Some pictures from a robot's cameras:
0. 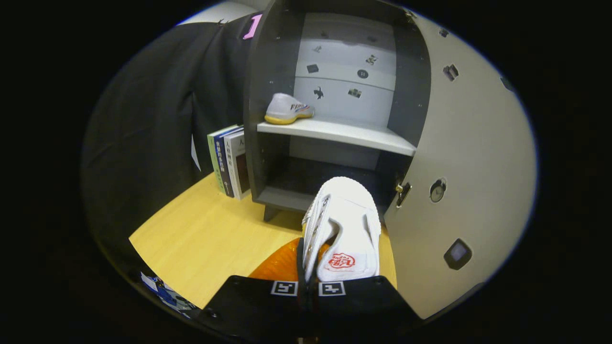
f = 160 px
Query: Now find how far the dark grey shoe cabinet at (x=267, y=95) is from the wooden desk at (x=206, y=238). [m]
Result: about 0.459 m
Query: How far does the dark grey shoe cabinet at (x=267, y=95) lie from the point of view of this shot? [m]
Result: about 0.300 m
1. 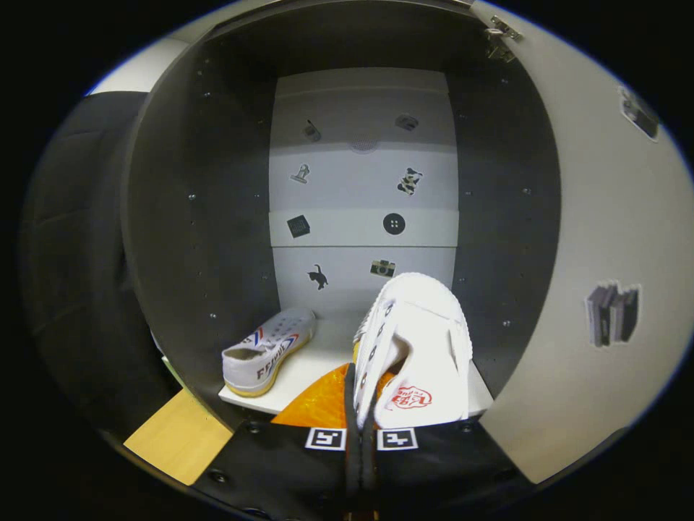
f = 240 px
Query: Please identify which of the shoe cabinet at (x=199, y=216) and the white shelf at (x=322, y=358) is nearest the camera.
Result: the shoe cabinet
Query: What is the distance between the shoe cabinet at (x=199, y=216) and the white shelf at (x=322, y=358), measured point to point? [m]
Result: about 0.271 m
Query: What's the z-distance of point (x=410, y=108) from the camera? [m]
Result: about 0.340 m
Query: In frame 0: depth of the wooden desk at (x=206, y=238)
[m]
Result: about 0.341 m
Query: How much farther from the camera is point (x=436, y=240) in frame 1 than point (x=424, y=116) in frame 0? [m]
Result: 0.170 m
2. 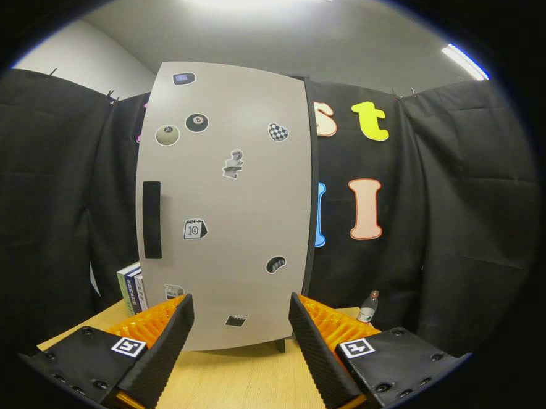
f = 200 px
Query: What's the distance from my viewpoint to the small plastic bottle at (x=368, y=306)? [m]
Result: about 0.557 m
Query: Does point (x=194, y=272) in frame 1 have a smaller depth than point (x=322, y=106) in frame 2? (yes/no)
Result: yes
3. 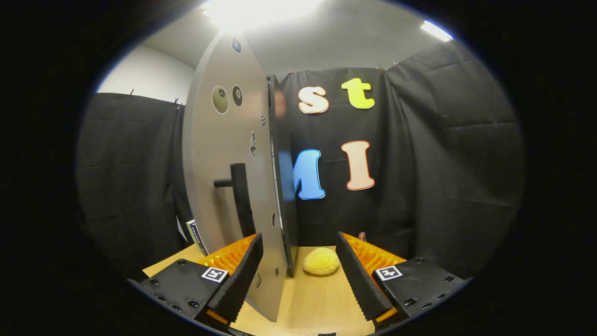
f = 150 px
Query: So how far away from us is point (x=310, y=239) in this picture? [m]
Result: about 0.800 m
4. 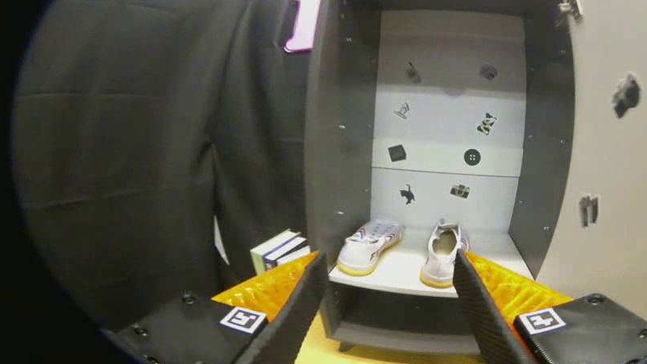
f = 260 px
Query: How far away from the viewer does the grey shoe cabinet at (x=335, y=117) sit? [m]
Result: about 0.382 m
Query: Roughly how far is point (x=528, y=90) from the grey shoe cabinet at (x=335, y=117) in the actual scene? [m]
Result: about 0.415 m
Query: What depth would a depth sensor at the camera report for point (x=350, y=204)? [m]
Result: about 0.489 m
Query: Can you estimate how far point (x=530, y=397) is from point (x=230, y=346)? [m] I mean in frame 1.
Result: about 0.350 m
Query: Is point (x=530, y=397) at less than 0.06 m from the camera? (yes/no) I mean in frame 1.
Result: no
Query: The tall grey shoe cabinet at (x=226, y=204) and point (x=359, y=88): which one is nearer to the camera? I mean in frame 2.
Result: the tall grey shoe cabinet at (x=226, y=204)
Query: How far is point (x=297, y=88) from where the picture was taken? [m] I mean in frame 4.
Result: about 0.764 m
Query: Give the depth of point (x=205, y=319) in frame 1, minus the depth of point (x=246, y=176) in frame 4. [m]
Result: -0.686 m
